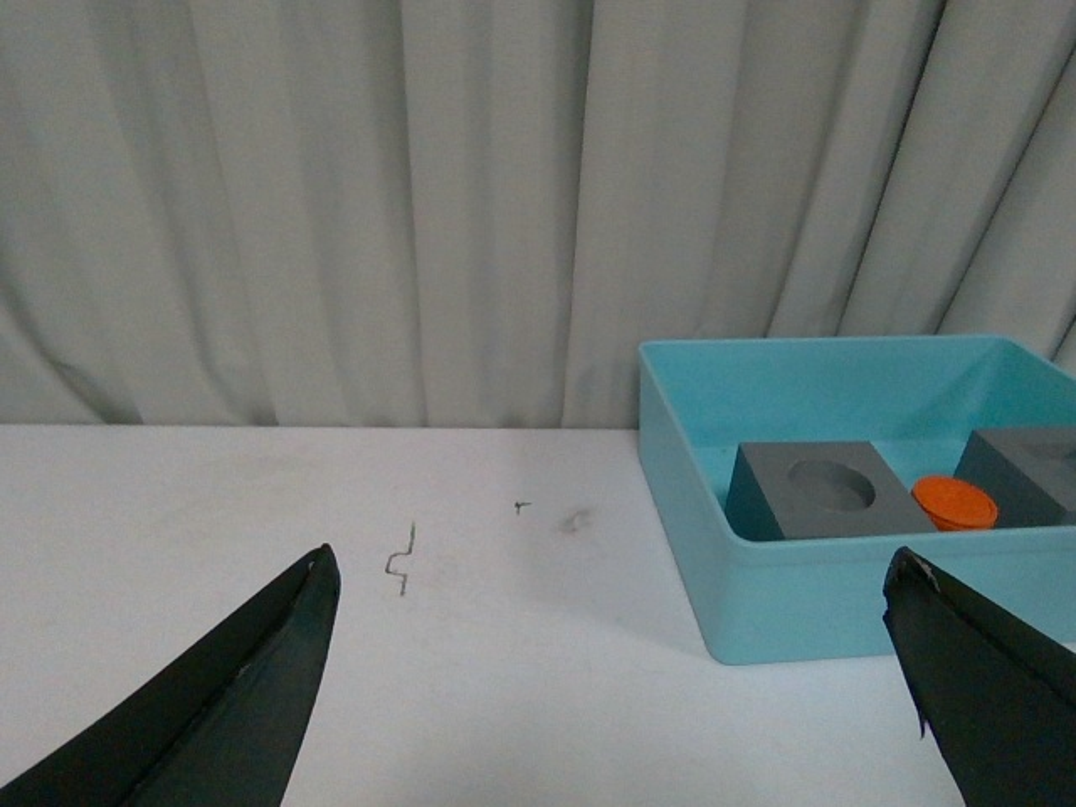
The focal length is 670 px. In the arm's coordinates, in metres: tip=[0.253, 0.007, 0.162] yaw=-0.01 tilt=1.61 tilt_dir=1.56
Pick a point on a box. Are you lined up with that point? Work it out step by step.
Box: pixel (770, 601)
Spot straight below the gripper: below the image
Gap right in the image ≈ 0.124 m
Gap up in the image ≈ 0.189 m
Image right, in the arm's axes = (cos(yaw), sin(yaw)) = (cos(-0.01), sin(-0.01)) = (1.000, -0.010)
Image up, in the arm's axes = (-sin(yaw), cos(yaw)) = (0.010, 1.000)
Move = gap right × image right + gap up × image up = 0.124 × (1.000, -0.010) + 0.189 × (0.010, 1.000) = (0.126, 0.188) m
Target = tip + move = (0.253, 0.007) + (0.126, 0.188) = (0.379, 0.195) m
Length of the move = √(0.126² + 0.188²) = 0.226 m
Lined up (within 0.02 m)? 0.226 ≥ 0.02, so no
